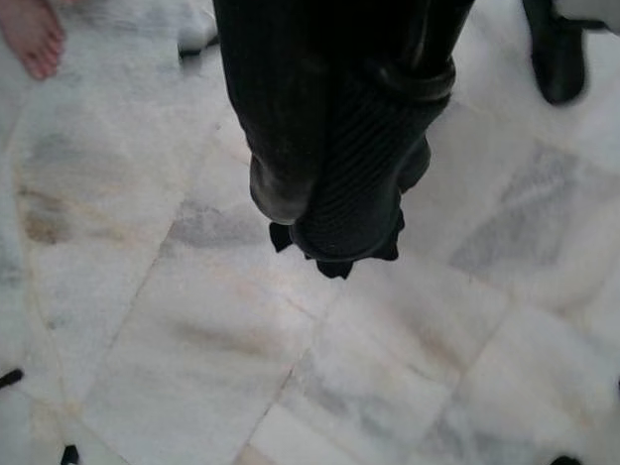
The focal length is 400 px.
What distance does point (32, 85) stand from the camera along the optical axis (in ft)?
2.062

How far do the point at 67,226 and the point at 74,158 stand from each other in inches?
4.26

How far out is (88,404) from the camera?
0.637 meters

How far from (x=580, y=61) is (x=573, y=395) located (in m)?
0.477

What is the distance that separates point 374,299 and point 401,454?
24.4 cm

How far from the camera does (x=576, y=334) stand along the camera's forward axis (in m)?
0.590

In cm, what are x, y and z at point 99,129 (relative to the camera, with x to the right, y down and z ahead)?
(-33.3, -16.3, 63.1)

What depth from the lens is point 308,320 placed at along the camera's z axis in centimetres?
64.9

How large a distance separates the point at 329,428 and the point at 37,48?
2.491 feet

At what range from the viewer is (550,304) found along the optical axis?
23.24 inches

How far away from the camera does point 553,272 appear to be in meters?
0.588

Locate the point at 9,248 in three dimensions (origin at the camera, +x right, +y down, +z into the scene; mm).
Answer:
(-470, 25, 625)

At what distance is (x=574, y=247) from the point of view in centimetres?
58.3

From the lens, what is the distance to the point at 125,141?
633 millimetres

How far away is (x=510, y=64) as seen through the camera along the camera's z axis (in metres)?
0.566

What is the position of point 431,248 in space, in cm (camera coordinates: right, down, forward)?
(17.9, 2.3, 59.1)

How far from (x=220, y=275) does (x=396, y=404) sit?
1.110 ft

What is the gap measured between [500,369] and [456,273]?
0.163m
